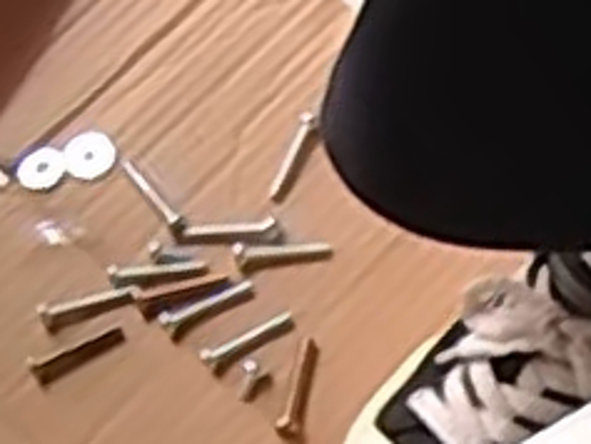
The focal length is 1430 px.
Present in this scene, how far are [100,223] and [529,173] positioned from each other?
0.913 feet

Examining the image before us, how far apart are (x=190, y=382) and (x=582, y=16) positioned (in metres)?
0.31

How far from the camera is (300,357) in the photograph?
64.9 centimetres

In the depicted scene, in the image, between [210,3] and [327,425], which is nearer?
[327,425]

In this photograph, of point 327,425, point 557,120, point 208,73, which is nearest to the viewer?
point 557,120

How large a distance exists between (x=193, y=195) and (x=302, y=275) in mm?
67

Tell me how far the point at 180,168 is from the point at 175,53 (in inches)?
2.47

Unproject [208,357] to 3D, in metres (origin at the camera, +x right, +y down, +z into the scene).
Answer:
(-0.039, 0.061, 0.652)

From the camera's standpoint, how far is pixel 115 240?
675mm

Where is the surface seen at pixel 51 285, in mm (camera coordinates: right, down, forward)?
(-111, 29, 668)

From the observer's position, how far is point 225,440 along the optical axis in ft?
2.10

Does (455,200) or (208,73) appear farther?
(208,73)

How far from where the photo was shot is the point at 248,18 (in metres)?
0.73

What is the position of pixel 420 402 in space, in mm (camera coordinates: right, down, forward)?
(51, 74, 583)

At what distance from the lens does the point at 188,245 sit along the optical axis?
671 millimetres

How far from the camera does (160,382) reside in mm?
652

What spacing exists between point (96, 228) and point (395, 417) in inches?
6.97

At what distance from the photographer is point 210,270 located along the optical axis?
667 mm

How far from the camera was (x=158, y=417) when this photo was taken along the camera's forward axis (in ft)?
2.12

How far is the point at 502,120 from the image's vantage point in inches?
17.32

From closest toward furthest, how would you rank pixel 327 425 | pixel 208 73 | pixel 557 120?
pixel 557 120 → pixel 327 425 → pixel 208 73

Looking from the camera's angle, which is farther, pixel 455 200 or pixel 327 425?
pixel 327 425

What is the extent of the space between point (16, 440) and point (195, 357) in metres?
0.09
